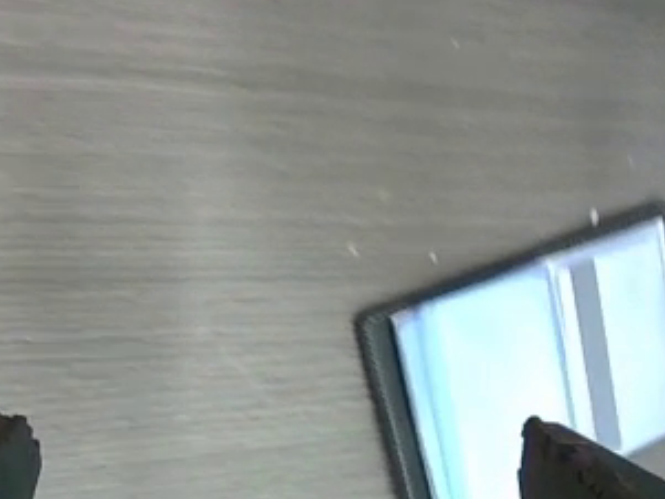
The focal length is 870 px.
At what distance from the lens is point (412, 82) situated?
319 mm

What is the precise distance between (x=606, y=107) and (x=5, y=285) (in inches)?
9.61

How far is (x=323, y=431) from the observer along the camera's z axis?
31.0cm

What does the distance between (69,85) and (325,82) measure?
8.7 cm

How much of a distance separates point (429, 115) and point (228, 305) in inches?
4.04

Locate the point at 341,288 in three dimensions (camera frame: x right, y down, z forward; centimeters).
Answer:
(0.3, 1.4, 31.0)

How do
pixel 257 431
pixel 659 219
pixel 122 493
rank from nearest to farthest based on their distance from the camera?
pixel 122 493, pixel 257 431, pixel 659 219

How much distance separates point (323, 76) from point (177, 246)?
0.077 m

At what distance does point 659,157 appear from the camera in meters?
0.378

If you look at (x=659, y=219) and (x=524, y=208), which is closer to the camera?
(x=524, y=208)

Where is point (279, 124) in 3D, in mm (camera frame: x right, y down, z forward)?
(-18, -41, 295)

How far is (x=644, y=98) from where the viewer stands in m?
0.372

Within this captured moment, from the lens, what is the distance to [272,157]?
295 mm

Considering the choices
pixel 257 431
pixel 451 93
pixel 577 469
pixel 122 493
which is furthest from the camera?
pixel 451 93

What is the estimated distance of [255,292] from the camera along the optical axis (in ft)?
0.965

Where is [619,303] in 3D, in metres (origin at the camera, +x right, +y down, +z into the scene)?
(0.119, 0.023, 0.366)

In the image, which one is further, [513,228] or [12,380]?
[513,228]

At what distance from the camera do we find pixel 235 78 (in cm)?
28.7

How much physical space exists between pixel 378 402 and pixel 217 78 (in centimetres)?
12.8

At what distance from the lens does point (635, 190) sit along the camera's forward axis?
1.223 feet

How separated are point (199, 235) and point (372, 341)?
7.5 centimetres

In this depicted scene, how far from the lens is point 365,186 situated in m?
0.312

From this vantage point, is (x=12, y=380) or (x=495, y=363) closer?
(x=12, y=380)
